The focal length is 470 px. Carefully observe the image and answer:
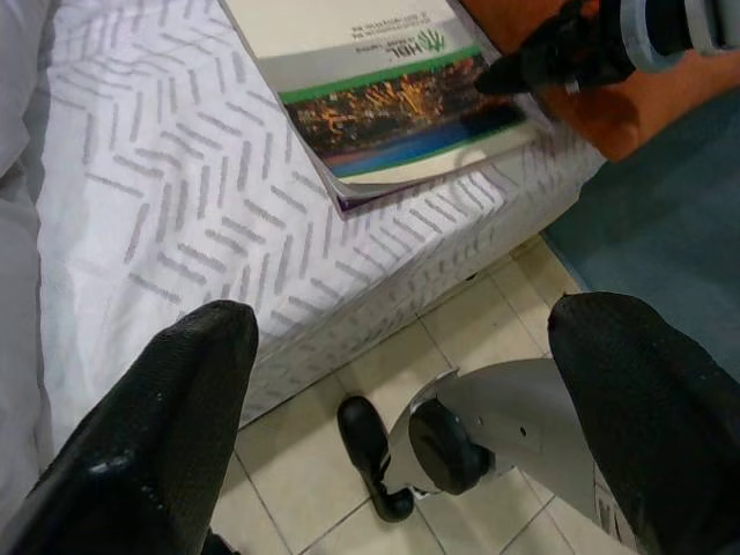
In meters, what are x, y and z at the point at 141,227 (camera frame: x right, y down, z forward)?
(-0.135, -0.028, 0.269)

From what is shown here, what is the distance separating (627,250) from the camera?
0.802m

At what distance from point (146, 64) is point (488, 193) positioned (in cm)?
26.6

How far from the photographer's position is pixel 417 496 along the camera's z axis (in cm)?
70.9

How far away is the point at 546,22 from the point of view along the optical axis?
305 millimetres

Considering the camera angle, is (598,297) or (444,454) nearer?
(598,297)

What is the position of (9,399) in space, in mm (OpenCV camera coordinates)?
(-171, 58, 216)

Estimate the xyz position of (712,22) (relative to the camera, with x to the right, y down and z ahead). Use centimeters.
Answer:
(17.2, -12.8, 23.3)

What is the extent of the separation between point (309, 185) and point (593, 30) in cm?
19.9

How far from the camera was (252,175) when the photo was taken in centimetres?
30.3

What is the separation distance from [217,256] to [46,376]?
0.350 ft

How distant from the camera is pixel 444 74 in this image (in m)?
0.384

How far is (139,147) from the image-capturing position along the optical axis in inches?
11.16

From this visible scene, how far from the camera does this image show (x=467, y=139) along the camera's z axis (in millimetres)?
372

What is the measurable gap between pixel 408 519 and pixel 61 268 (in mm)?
626

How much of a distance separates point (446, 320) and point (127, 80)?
0.646 meters

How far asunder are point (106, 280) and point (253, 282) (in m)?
0.080

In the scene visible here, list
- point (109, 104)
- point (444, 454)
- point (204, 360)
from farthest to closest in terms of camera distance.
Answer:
point (444, 454) → point (109, 104) → point (204, 360)

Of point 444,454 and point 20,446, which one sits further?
point 444,454

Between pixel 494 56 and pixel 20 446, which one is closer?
pixel 20 446

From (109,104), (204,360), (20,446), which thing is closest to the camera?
(204,360)

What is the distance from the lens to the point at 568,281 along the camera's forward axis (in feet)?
2.923

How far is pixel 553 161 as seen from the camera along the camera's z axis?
41.5 cm
